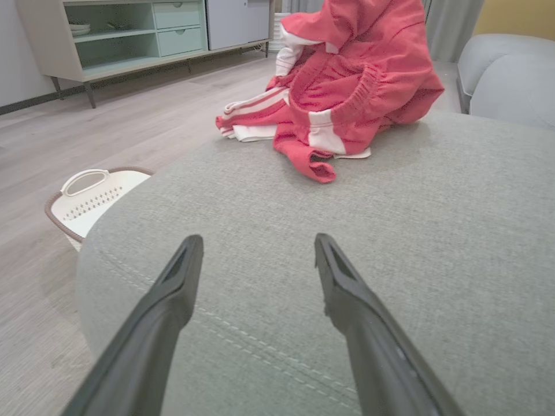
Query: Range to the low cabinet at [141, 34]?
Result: 1.685 meters
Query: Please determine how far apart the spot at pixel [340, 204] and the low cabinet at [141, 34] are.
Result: 1.998 meters
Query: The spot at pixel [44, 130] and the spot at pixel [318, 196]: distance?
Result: 1.527 meters
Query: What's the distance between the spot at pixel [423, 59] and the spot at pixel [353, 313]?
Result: 0.279 meters
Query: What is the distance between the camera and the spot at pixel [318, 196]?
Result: 0.240 meters
